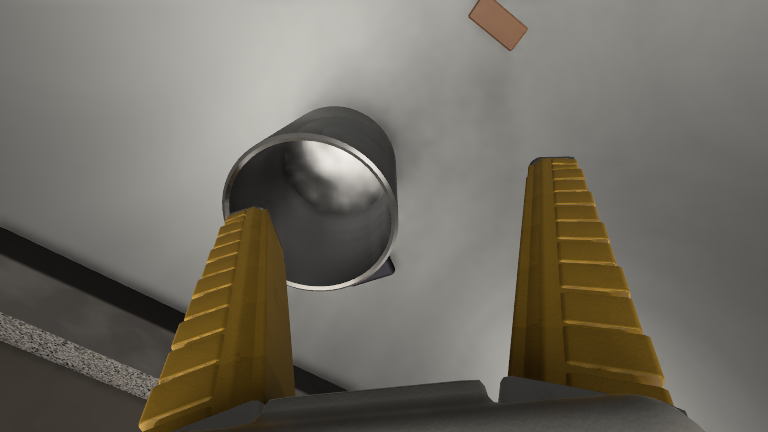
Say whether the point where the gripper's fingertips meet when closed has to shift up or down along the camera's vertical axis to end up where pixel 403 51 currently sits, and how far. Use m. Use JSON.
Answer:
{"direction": "up", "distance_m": 0.104}

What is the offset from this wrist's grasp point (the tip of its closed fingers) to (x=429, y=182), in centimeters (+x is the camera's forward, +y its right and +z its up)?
(9.7, 2.9, 2.2)

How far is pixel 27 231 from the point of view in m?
0.299

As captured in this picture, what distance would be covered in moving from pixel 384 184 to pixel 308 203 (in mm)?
121

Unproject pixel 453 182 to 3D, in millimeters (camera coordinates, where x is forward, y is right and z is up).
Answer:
(264, 53, 26)

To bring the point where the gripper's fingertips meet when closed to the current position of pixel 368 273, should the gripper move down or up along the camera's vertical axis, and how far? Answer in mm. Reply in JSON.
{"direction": "down", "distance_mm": 35}

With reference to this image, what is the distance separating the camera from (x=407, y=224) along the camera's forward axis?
0.925ft

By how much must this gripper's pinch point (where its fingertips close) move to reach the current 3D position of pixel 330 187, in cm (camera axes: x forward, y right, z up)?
(9.5, -4.7, 1.8)

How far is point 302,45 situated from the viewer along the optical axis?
0.743 ft

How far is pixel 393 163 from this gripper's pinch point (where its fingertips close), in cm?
5.6

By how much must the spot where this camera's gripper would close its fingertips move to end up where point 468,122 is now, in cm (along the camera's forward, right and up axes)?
(7.6, 5.4, 6.2)

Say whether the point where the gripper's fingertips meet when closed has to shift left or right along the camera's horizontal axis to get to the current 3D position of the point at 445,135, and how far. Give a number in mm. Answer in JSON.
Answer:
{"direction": "right", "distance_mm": 38}

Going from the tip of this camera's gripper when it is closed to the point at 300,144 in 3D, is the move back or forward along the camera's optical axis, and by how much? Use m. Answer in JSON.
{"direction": "forward", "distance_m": 0.081}

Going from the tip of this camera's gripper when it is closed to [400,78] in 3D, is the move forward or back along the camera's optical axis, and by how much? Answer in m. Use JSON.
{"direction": "forward", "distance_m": 0.065}

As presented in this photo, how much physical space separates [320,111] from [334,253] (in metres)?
0.091

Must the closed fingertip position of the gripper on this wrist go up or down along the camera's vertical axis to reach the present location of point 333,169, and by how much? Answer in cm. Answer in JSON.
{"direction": "up", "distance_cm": 3.1}

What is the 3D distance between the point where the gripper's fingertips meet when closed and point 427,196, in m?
0.106

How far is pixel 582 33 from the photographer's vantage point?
0.217 m

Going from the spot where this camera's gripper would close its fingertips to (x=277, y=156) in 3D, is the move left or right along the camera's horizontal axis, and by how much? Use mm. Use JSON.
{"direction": "left", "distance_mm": 79}

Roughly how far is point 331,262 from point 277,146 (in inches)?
3.25
